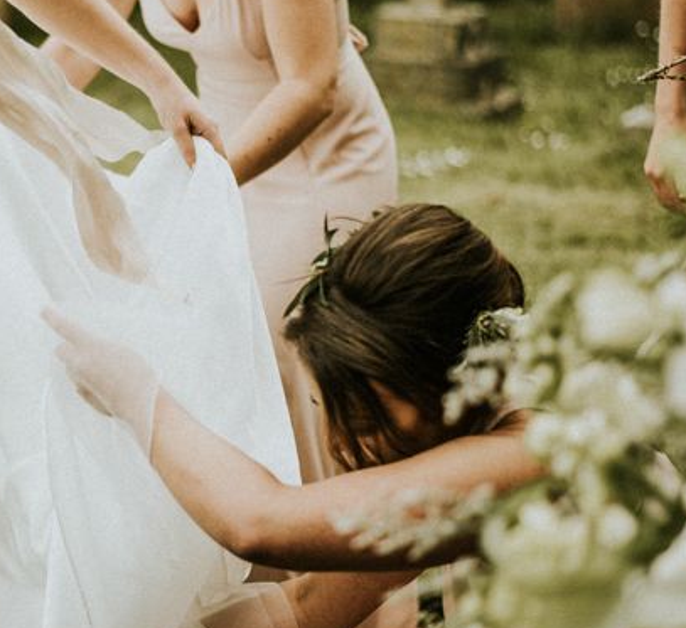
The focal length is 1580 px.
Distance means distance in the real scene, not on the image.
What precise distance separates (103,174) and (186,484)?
76cm

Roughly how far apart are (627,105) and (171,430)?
6.16 metres

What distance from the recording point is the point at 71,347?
2041mm

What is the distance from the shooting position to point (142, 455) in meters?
2.18

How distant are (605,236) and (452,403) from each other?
15.3 feet

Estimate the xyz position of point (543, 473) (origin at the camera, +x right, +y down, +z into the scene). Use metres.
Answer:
(0.24, 0.19, 1.92)

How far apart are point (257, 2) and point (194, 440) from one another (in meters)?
1.37

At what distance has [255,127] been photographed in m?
2.93

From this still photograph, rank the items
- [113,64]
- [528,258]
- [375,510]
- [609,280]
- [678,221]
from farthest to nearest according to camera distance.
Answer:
[528,258] > [113,64] > [375,510] > [678,221] > [609,280]

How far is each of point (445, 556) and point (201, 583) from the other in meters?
0.44

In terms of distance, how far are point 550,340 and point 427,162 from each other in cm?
557

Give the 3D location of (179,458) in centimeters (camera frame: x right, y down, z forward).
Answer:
(-20, 17, 190)

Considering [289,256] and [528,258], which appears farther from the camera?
[528,258]

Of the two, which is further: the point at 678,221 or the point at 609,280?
the point at 678,221

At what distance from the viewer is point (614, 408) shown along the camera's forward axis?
1.08 metres

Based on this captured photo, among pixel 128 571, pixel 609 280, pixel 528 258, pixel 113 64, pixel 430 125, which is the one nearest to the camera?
pixel 609 280

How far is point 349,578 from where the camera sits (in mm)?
2279

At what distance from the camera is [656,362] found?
1151mm

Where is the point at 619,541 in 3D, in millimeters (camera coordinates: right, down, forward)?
(174, 143, 1016)

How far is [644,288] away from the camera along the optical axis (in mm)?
1157

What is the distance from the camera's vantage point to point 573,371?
116 cm

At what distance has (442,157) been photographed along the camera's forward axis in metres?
6.81

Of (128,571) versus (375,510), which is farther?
(128,571)
